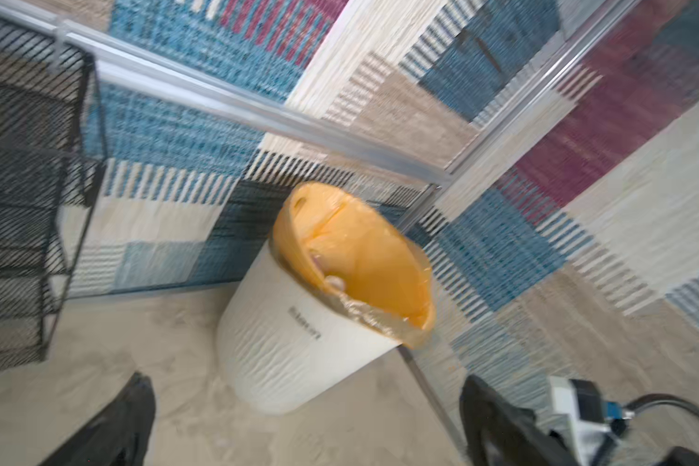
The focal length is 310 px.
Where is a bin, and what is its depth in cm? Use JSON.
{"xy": [303, 351], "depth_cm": 41.6}
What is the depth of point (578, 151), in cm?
65.4
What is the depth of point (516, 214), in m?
0.732
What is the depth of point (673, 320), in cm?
55.0
